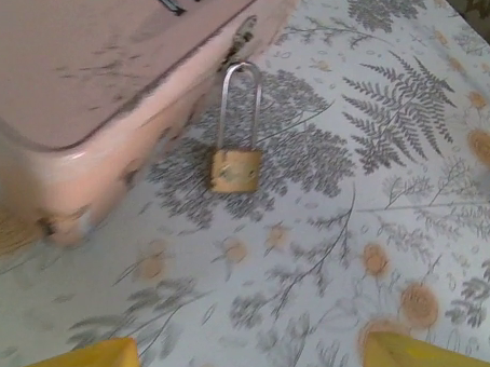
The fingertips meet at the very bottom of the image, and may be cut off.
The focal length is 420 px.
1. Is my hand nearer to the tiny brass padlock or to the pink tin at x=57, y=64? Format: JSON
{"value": "pink tin"}
